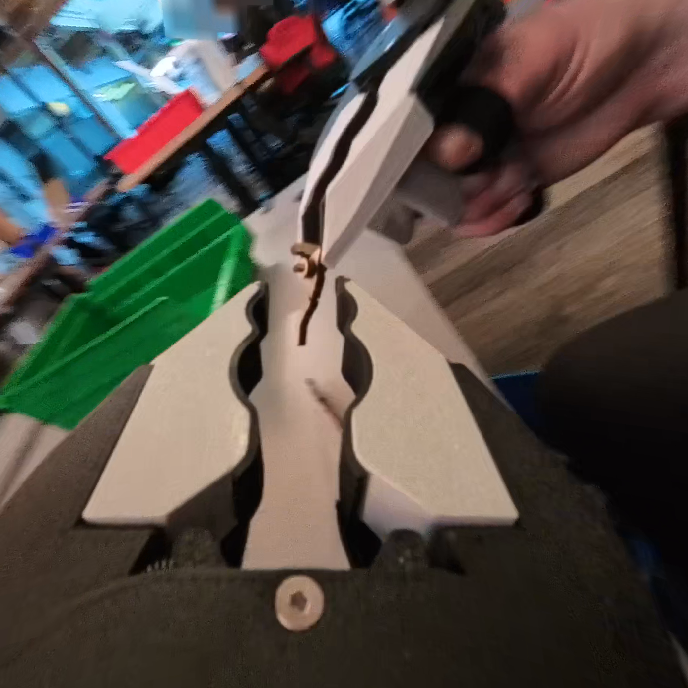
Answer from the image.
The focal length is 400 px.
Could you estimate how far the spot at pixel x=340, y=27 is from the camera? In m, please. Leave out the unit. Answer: 4.062
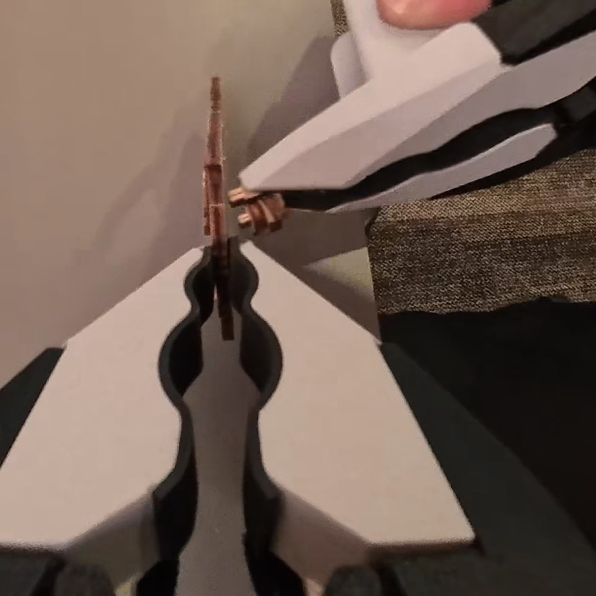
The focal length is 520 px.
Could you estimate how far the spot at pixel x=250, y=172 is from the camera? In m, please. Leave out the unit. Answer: 0.136
